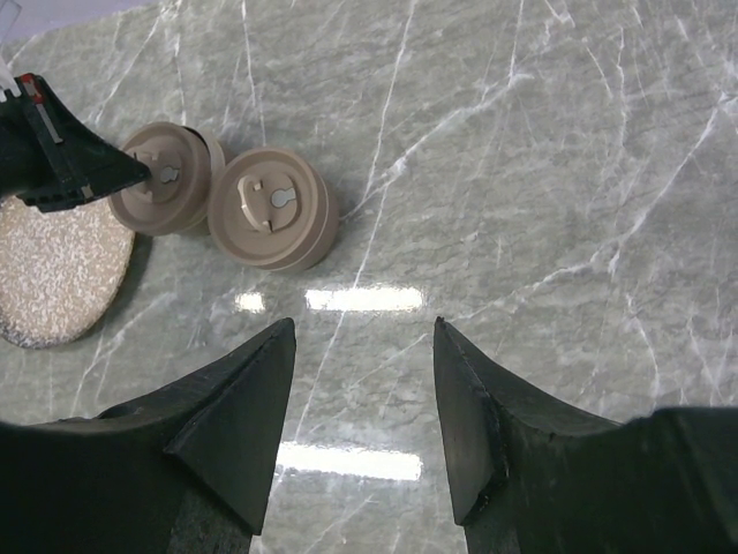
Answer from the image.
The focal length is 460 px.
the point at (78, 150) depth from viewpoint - 37.6 centimeters
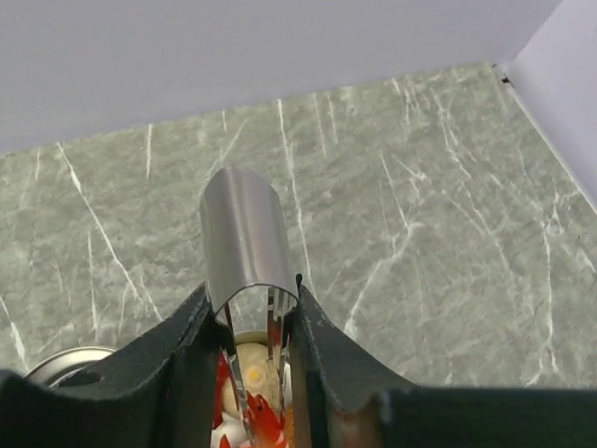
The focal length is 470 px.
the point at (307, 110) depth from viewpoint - 55.1 centimeters
